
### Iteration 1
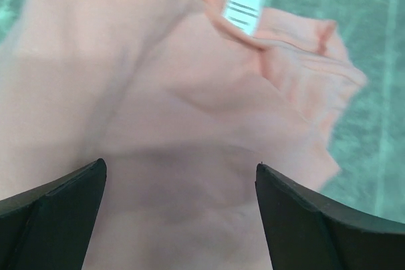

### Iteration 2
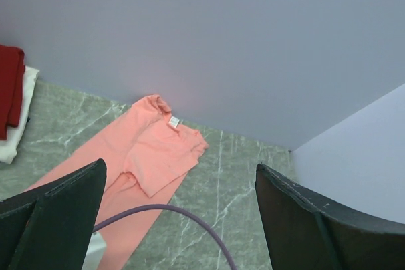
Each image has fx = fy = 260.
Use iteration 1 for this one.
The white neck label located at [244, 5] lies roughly 13 cm from the fingertips.
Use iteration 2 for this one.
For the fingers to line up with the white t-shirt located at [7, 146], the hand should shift 31 cm left.
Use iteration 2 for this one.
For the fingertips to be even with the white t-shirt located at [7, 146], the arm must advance 19 cm.
